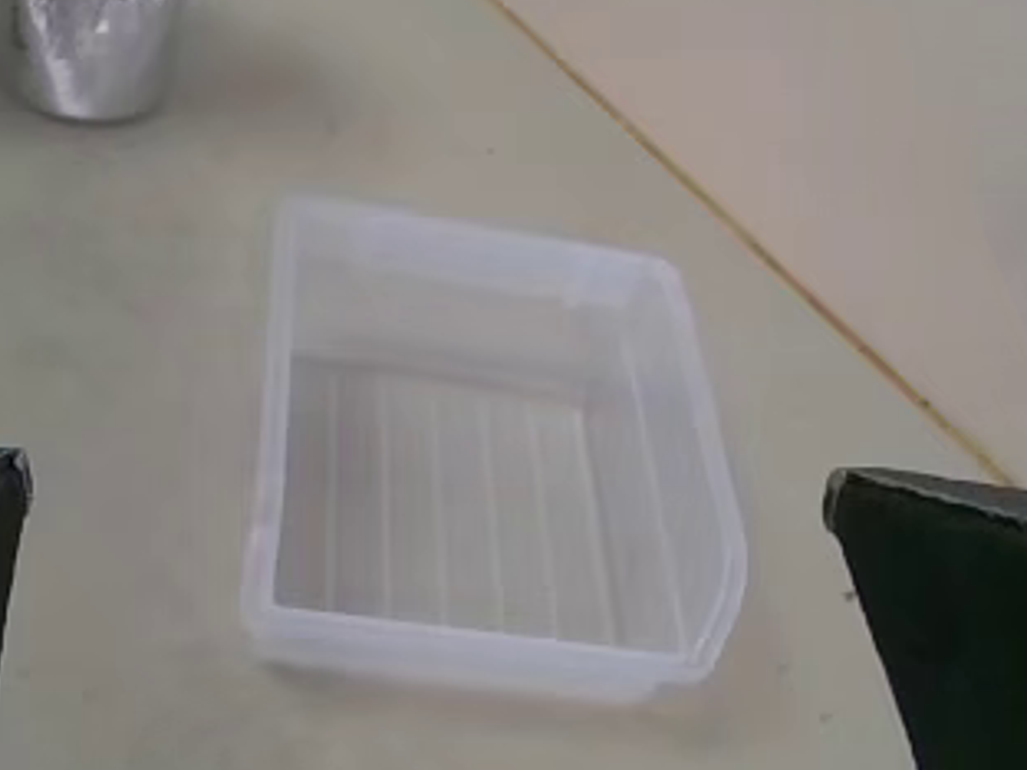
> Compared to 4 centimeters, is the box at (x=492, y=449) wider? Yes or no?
yes
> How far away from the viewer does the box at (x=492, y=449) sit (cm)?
The box at (x=492, y=449) sits about 31.0 centimeters away.
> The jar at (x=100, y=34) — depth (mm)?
It's roughly 338 millimeters from the lens.
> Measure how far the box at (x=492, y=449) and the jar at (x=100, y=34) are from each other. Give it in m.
Looks like 0.148 meters.
